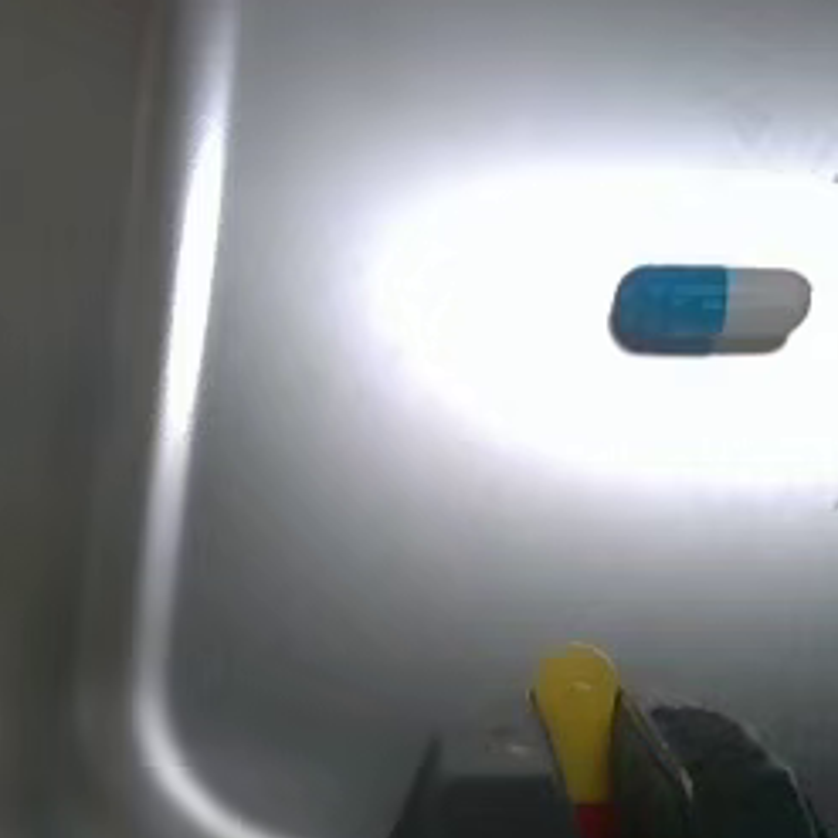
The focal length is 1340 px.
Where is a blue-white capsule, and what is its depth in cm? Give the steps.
Pixel: (673, 307)
Endpoints: (612, 310), (809, 310)
Apparent size = 809 − 612 = 197 px
Physical size ≈ 2.2 cm
Depth = focal length × physical size / apparent size = 1340 × 2.2 / 197 = 15.0 cm
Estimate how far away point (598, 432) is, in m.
0.148
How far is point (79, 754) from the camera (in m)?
0.137
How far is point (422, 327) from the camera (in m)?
0.149
